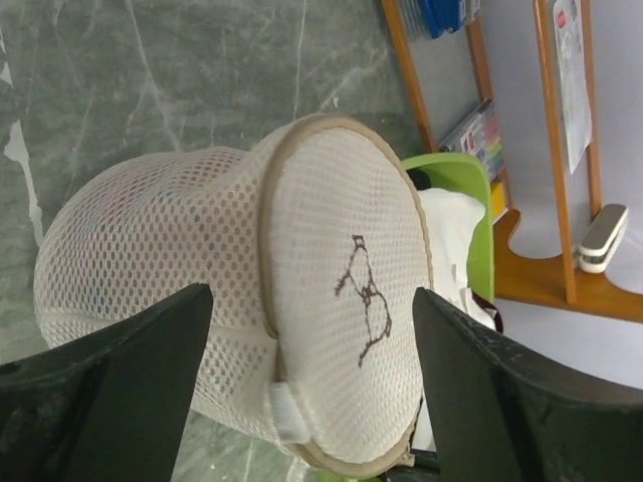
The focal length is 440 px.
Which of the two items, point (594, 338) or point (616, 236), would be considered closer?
point (616, 236)

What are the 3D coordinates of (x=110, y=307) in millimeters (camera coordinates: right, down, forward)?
(-95, 30, 196)

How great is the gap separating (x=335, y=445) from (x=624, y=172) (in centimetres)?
61.7

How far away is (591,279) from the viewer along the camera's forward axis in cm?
51.6

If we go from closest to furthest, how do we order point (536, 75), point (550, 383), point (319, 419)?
point (550, 383), point (319, 419), point (536, 75)

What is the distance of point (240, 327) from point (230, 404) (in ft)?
0.11

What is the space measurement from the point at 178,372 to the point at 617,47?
0.69 meters

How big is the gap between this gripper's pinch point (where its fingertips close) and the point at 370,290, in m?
0.06

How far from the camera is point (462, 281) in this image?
17.15 inches

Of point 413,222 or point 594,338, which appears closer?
point 413,222

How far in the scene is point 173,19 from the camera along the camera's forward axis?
288mm

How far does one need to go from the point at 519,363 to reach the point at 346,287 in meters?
0.10

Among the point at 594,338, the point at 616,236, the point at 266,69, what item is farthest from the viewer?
the point at 594,338

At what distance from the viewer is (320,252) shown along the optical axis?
172 mm

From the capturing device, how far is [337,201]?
7.31 inches

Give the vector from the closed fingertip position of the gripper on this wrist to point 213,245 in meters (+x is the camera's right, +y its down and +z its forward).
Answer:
(-0.037, -0.017, 0.014)

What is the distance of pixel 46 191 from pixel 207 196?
135 mm

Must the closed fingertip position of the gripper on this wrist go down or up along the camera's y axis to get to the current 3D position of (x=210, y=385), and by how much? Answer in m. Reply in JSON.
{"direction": "down", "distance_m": 0.038}

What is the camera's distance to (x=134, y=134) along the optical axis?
0.28 m

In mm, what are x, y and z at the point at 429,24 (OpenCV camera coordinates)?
(121, -242, 481)

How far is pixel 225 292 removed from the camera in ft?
0.52

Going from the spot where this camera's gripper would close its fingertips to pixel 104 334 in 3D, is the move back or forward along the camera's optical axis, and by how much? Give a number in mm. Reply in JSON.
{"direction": "back", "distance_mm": 52}

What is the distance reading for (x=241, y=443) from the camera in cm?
36.4

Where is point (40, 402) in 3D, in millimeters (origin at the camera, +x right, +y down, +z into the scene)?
(-41, 23, 63)

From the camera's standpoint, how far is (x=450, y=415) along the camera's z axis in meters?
0.10

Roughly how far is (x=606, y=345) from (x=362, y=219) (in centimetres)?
63.9

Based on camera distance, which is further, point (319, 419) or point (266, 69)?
point (266, 69)
